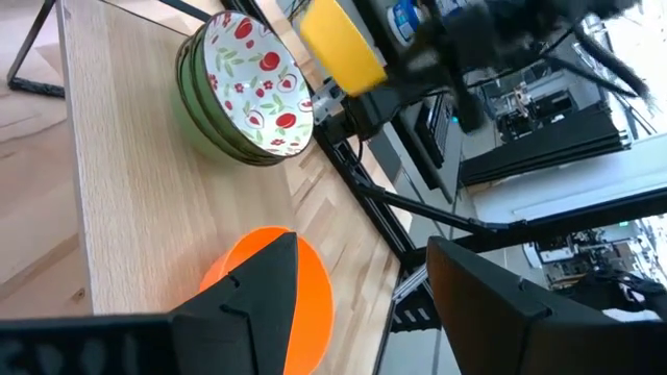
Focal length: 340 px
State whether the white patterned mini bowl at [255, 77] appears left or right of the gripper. Confirmed: left.
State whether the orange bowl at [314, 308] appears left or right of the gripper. Confirmed: left.
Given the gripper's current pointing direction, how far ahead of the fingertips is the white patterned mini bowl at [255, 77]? The white patterned mini bowl at [255, 77]: 22.8 centimeters.
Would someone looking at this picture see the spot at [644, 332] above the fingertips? No.
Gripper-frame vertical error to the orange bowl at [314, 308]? The gripper should go 15.1 centimeters down.
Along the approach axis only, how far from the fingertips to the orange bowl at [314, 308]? The orange bowl at [314, 308] is 15.5 centimeters ahead.
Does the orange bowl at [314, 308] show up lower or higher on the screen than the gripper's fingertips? In the picture, the orange bowl at [314, 308] appears lower than the gripper's fingertips.
